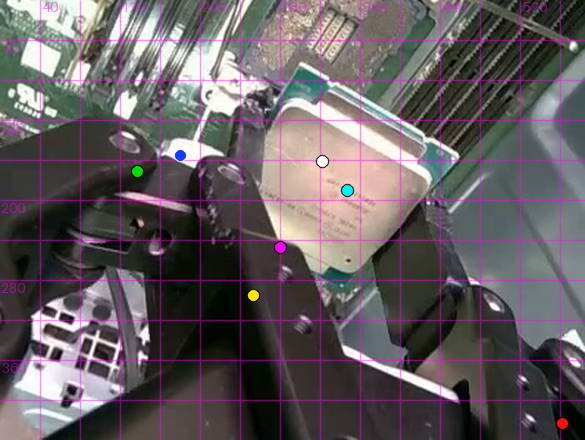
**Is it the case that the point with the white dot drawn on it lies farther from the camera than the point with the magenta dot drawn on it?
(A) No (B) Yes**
B

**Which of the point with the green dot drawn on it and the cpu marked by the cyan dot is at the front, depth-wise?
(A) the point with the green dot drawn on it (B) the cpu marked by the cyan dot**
A

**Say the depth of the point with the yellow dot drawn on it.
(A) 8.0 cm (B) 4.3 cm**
A

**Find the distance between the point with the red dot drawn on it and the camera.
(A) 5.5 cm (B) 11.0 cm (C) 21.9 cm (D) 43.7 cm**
B

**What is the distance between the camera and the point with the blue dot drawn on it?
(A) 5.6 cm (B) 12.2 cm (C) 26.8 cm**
B

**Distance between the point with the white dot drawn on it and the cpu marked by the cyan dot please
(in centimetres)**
1.0 cm

